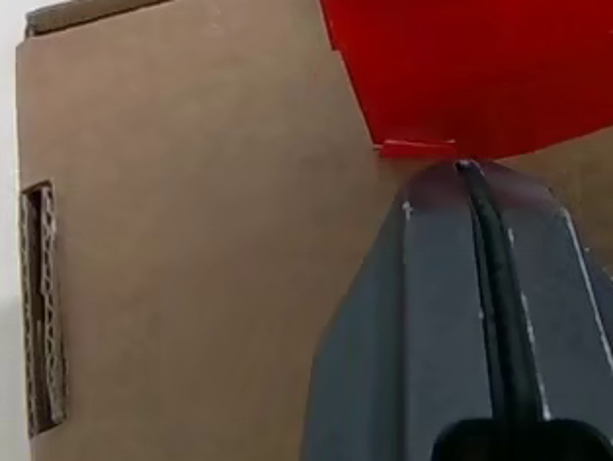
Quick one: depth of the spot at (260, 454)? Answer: Seen from the camera, the spot at (260, 454) lies at a depth of 9.6 cm.
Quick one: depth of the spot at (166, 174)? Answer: Seen from the camera, the spot at (166, 174) lies at a depth of 11.9 cm.
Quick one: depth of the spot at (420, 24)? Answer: Seen from the camera, the spot at (420, 24) lies at a depth of 11.6 cm.
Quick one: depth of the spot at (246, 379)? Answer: Seen from the camera, the spot at (246, 379) lies at a depth of 10.1 cm.
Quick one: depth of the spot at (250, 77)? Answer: Seen from the camera, the spot at (250, 77) lies at a depth of 12.3 cm.
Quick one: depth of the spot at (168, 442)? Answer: Seen from the camera, the spot at (168, 442) lies at a depth of 10.0 cm.
